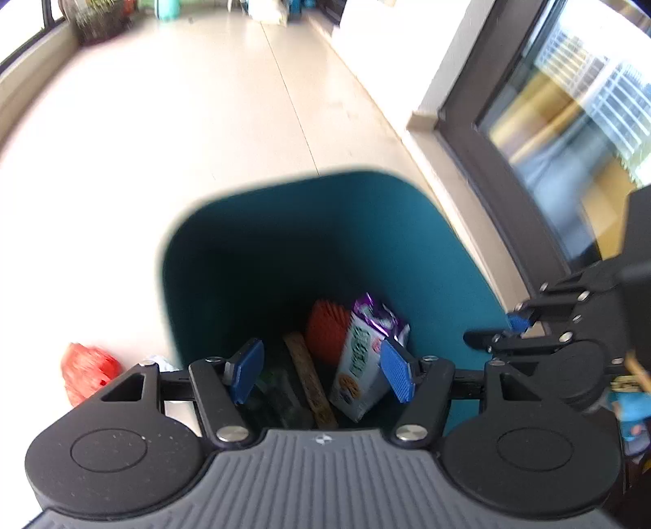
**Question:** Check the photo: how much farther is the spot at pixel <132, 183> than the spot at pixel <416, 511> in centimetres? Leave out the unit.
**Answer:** 45.3

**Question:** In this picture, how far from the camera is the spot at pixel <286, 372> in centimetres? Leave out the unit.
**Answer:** 37.7

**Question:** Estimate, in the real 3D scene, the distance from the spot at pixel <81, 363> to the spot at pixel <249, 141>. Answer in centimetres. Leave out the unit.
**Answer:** 54.9

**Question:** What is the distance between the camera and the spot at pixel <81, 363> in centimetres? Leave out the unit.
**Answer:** 30.6

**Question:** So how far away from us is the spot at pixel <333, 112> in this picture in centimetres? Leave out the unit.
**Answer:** 76.2

